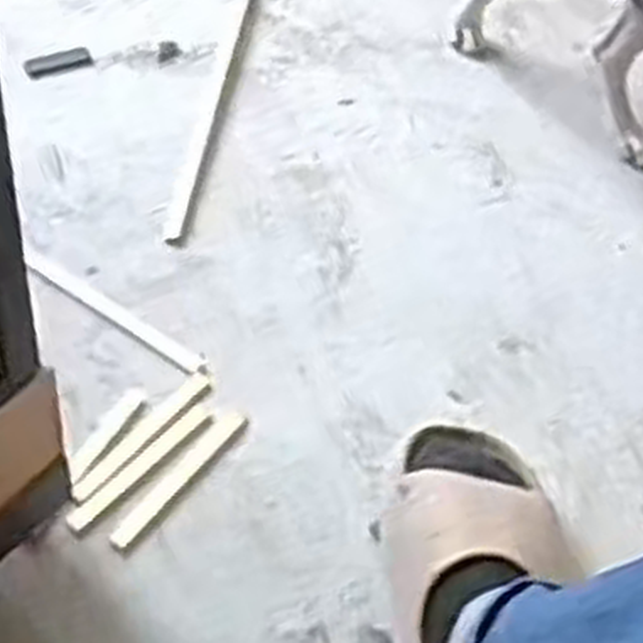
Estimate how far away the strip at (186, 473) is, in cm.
89.6
